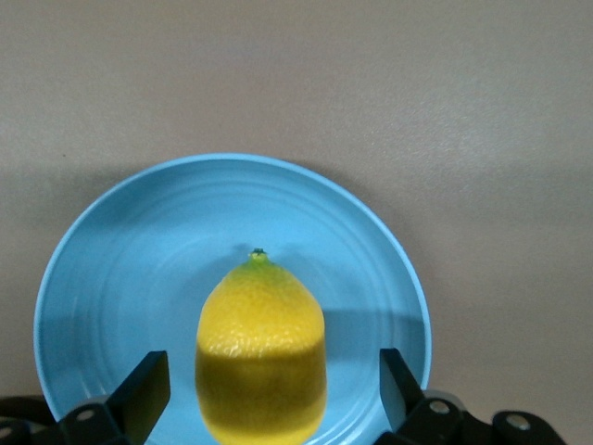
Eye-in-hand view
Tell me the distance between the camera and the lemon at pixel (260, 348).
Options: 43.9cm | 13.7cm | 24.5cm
13.7cm
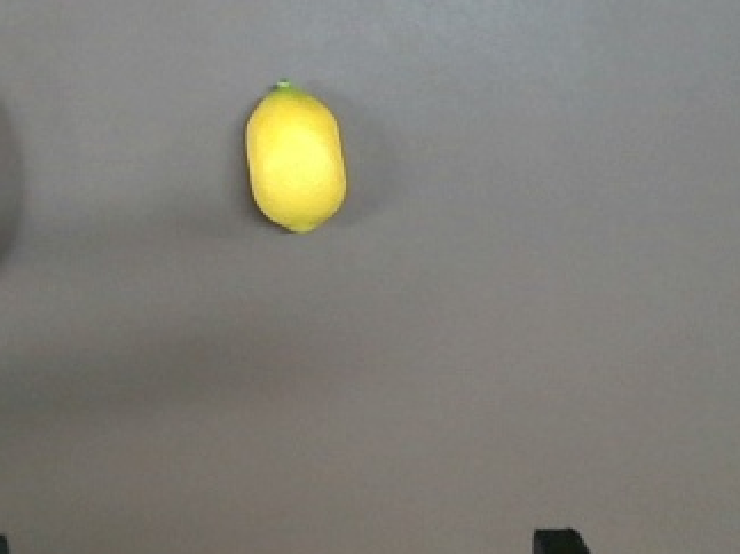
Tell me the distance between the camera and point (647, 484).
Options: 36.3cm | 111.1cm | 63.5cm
63.5cm
